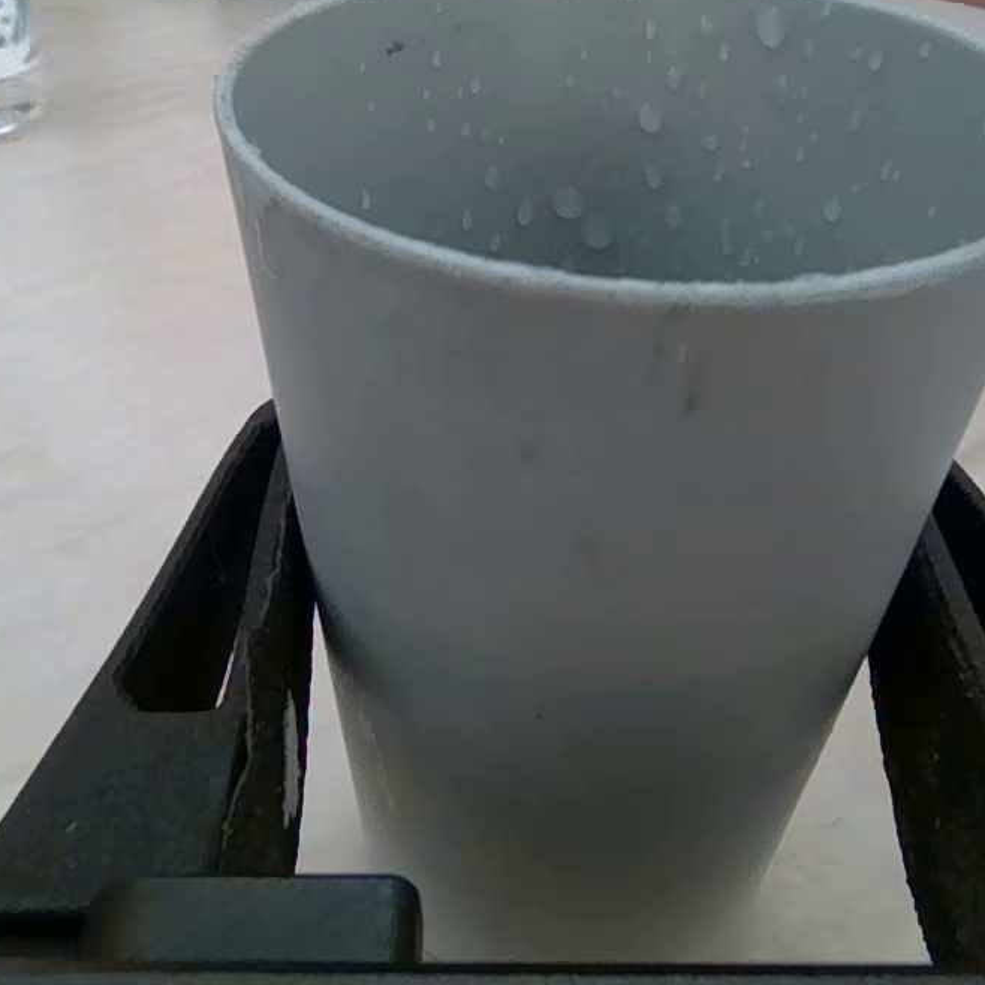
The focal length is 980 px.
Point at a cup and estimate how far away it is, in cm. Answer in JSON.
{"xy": [654, 204], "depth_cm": 12.2}
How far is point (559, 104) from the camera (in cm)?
11.6
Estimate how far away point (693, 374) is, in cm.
6.0
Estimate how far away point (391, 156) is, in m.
0.11
